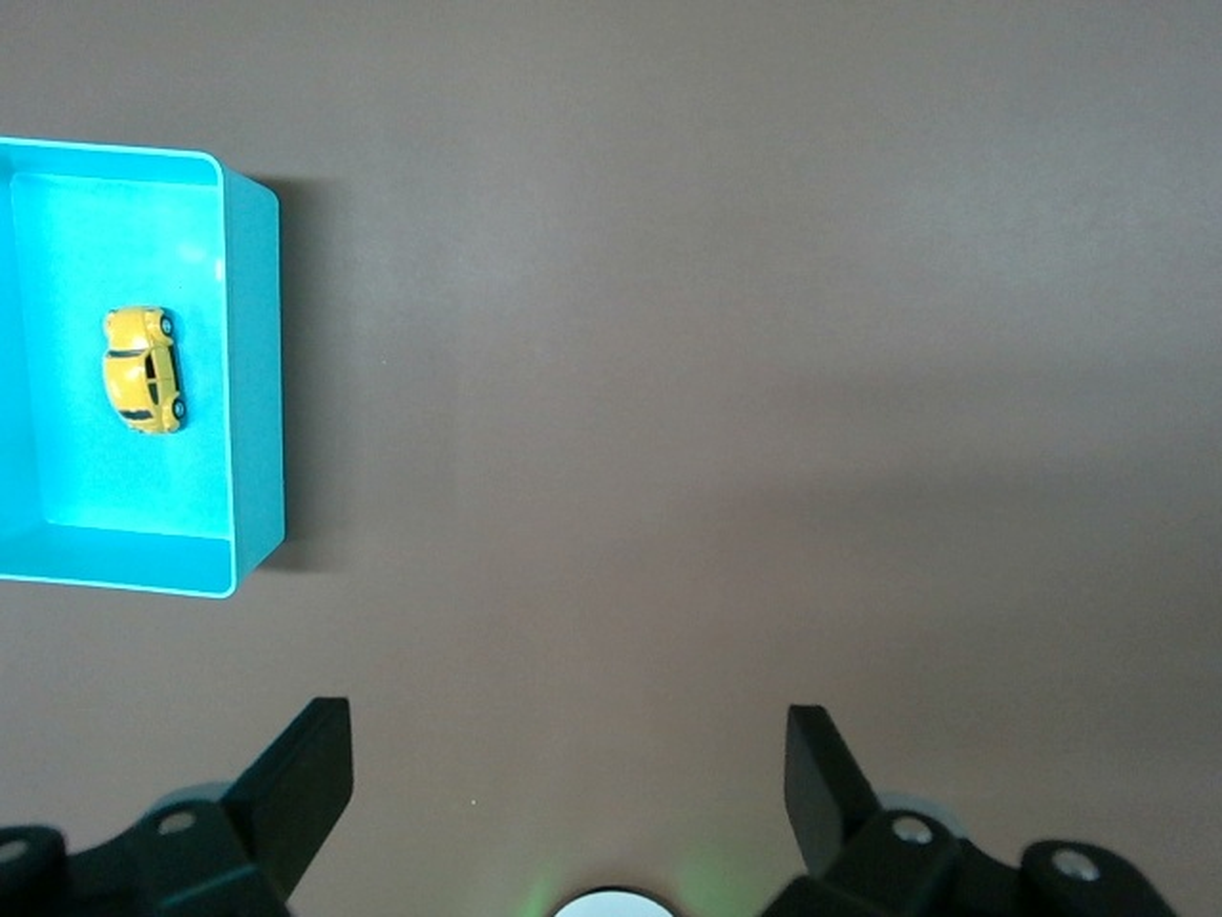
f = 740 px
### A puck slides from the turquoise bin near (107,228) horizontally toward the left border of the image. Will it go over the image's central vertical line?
no

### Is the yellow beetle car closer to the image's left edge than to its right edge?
yes

